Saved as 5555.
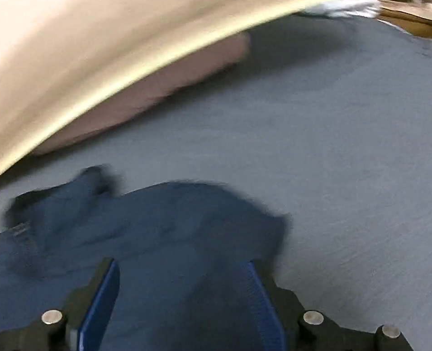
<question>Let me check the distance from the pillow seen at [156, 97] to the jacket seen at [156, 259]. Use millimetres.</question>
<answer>345 millimetres</answer>
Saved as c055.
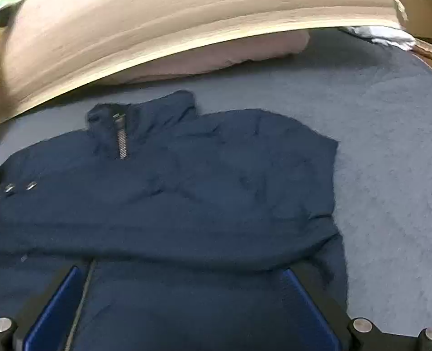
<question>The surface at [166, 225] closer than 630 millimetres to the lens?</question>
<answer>Yes</answer>
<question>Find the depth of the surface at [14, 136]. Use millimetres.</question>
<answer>491 millimetres</answer>
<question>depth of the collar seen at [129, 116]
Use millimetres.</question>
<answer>371 millimetres</answer>
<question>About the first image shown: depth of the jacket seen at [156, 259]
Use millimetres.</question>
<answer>210 millimetres</answer>
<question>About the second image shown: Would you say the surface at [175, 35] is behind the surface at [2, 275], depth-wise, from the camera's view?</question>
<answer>Yes</answer>
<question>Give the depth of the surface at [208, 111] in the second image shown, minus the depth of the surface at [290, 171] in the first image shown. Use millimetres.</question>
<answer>177 millimetres</answer>
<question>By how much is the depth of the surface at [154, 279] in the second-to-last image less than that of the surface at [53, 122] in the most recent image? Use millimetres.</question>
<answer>308 millimetres</answer>
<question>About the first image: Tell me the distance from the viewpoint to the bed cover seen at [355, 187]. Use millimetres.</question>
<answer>234 millimetres</answer>
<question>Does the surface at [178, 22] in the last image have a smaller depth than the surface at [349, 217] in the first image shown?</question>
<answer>No</answer>
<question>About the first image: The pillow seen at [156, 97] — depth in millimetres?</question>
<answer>478 millimetres</answer>
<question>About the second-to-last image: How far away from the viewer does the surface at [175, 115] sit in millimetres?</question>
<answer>426 millimetres</answer>
